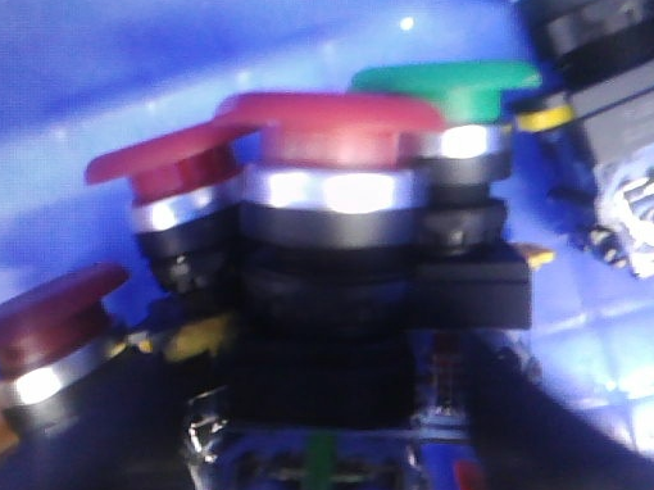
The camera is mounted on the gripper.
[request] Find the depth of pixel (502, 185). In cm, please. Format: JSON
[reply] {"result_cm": 15.4}
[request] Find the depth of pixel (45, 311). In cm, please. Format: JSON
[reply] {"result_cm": 12.0}
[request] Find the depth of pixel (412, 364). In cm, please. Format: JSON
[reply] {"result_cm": 10.2}
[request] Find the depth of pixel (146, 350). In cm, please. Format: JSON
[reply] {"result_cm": 13.4}
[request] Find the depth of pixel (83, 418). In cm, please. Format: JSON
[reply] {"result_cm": 8.4}
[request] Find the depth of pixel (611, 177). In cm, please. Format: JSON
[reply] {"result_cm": 12.8}
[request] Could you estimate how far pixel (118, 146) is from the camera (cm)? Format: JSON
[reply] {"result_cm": 15.1}
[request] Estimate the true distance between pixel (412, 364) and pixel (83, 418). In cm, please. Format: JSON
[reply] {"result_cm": 4.9}
